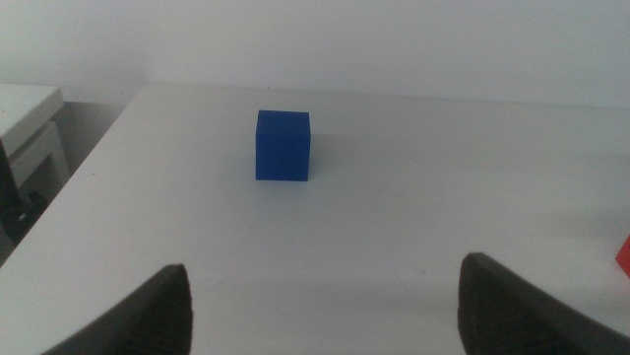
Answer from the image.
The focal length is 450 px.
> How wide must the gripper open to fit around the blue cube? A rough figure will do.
A grasp on the blue cube requires a jaw opening of about 5 centimetres.
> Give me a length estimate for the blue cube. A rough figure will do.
The longest visible dimension of the blue cube is 7 centimetres.
